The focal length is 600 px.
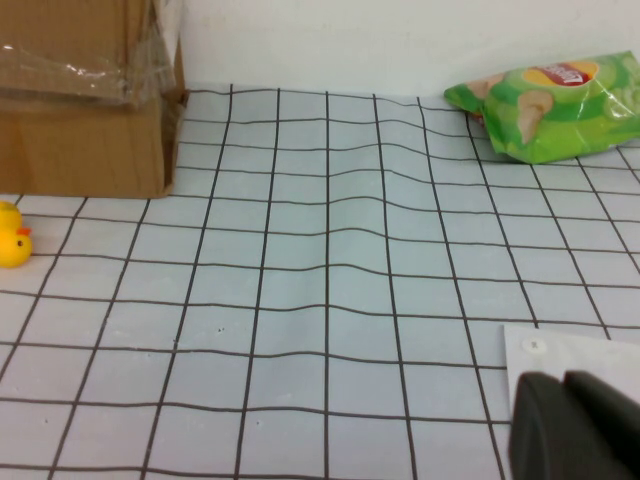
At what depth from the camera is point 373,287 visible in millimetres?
462

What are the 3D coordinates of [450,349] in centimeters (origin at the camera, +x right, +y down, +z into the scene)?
(9.3, 6.7, 42.6)

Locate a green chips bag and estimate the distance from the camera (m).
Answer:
(550, 104), 0.566 m

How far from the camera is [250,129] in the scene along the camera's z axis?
0.607m

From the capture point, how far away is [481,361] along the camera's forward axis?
42.1 centimetres

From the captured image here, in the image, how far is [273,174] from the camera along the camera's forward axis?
558 millimetres

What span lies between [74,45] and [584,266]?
41.7 cm

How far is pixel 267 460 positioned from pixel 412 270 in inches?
7.65

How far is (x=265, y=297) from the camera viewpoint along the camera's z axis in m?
0.445

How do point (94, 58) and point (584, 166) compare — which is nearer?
point (94, 58)

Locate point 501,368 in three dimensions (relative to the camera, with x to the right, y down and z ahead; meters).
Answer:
(0.126, 0.079, 0.418)

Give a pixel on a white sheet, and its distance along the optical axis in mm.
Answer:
(571, 349), 435 mm

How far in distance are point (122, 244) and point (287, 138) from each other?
0.207 m

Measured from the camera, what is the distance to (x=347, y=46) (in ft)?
2.070

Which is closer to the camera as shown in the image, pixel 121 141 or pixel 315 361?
pixel 315 361

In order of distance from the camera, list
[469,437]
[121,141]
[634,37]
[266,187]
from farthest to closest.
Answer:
1. [634,37]
2. [266,187]
3. [121,141]
4. [469,437]

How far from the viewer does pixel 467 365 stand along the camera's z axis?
417mm

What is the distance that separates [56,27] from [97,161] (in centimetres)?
11.4

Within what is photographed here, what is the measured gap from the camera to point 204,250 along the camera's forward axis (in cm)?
47.7
